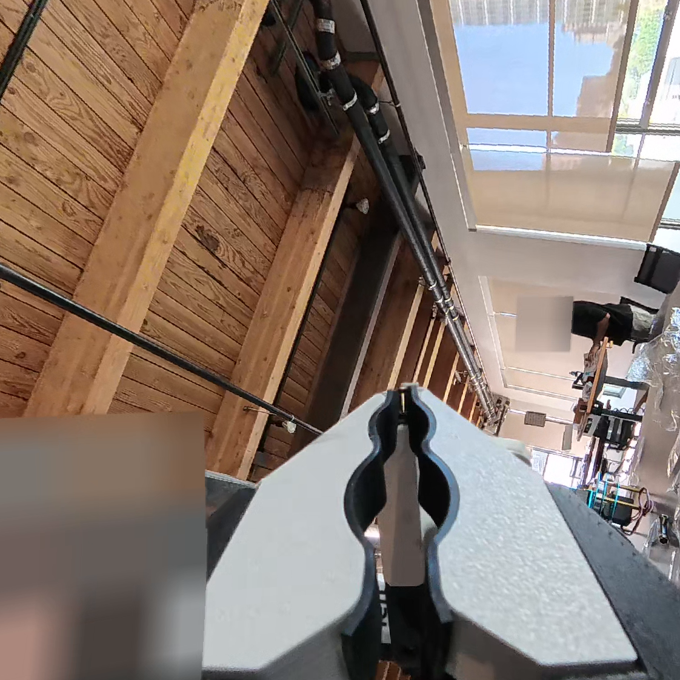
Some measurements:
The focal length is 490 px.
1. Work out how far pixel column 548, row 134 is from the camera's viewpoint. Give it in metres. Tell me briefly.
About 4.57m from the camera.
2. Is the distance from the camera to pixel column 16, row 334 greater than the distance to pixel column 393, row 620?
Yes.
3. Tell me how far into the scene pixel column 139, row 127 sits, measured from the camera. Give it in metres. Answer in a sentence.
I'd estimate 2.77m.
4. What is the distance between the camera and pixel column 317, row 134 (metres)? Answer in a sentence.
The depth is 4.12m.
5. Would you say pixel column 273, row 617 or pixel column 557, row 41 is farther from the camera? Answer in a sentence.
Pixel column 557, row 41 is further.
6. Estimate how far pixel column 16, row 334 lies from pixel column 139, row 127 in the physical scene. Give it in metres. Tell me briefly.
Estimated: 1.16m.
